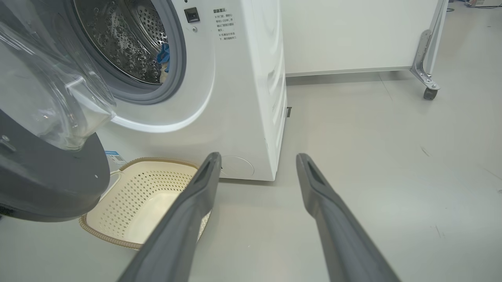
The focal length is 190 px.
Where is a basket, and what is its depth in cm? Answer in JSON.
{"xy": [148, 192], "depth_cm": 63.5}
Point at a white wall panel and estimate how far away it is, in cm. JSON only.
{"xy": [353, 35], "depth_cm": 82.3}
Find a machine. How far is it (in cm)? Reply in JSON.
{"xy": [242, 98], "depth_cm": 40.0}
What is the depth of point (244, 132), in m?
0.463
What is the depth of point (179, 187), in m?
0.624
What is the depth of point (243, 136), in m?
0.474
